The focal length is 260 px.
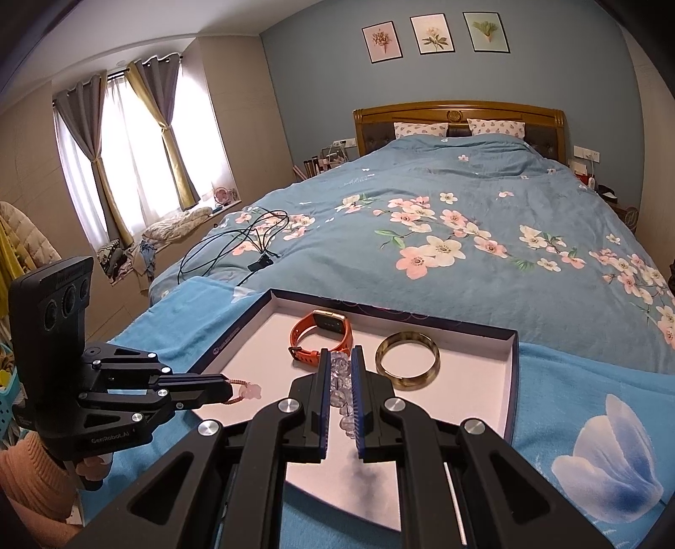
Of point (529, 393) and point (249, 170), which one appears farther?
point (249, 170)

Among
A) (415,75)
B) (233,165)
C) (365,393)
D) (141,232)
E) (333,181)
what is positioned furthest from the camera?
(233,165)

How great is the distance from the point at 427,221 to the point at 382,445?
1.958ft

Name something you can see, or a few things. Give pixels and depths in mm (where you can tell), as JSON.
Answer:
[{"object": "flower charm", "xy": [252, 392], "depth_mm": 170}, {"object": "amber bangle", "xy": [407, 359]}, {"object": "orange watch", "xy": [325, 333], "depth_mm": 292}, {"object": "clear crystal bead bracelet", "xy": [341, 389]}]

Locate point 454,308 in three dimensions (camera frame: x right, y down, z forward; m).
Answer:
(0.183, 0.025, 0.382)

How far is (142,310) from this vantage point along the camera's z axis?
1.655 m

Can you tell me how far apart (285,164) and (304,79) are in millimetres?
1020

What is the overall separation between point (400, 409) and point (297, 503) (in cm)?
15.0

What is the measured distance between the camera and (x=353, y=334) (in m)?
0.281

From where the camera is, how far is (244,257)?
76.2 centimetres

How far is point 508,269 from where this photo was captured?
423 millimetres

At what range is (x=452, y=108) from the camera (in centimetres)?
147.4

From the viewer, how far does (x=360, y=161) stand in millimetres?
1535

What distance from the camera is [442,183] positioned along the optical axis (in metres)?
0.834

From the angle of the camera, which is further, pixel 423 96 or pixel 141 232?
pixel 141 232

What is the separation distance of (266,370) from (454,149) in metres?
1.711

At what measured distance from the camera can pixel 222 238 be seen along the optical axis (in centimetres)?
90.2

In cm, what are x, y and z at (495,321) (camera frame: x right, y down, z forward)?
(24.1, 4.4, 34.4)
